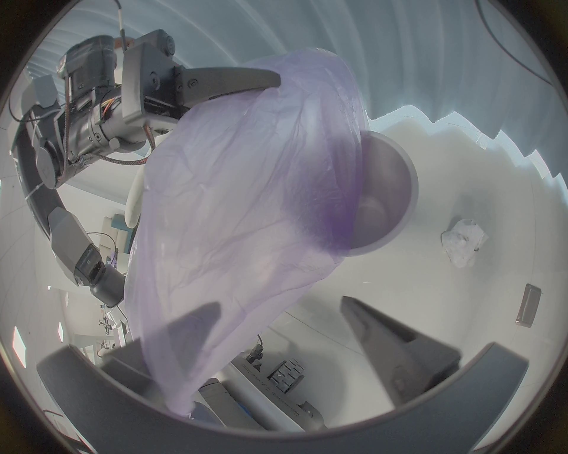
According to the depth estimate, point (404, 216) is 6.7 inches from the camera.
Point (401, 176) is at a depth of 7.9 inches.
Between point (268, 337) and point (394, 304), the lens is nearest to point (394, 304).
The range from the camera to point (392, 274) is 13.4 inches.
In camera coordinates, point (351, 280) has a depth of 15.5 inches.
